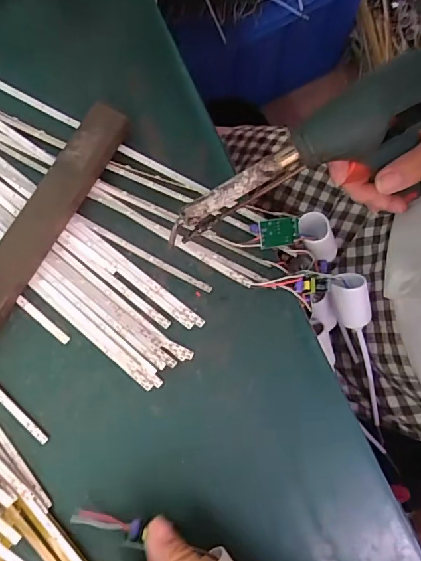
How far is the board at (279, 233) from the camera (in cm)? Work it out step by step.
Edge pixels: (259, 233), (299, 233)
Real span: about 3.1 cm
Span in pixels = 299 - 259 = 40 px
Focal length: about 440 px
Depth = focal length * real span / span in pixels = 440 * 3.1 / 40 = 34.1 cm
